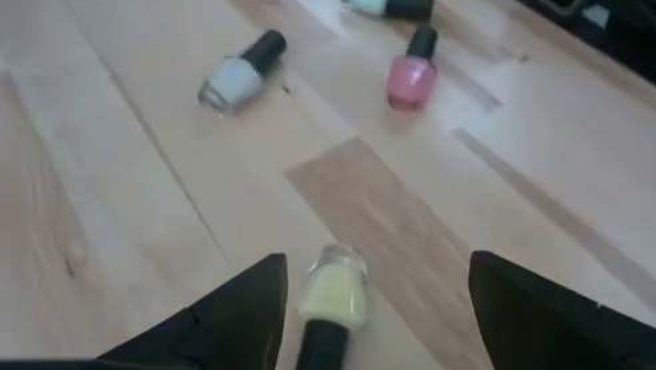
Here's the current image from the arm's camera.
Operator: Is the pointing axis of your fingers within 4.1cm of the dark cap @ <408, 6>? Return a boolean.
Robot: false
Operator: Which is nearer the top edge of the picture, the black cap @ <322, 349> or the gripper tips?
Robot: the gripper tips
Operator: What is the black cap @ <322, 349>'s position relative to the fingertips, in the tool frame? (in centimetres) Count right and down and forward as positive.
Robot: [-1.8, 4.7, 2.6]
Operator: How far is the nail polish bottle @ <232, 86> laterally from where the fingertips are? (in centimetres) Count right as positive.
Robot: -7.0
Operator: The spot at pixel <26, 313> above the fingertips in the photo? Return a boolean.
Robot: false
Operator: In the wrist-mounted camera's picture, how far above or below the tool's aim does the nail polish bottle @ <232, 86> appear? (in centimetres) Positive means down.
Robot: -3.0
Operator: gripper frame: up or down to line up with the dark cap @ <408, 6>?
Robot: up
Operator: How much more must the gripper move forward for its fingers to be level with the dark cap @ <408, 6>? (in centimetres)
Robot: 21.5
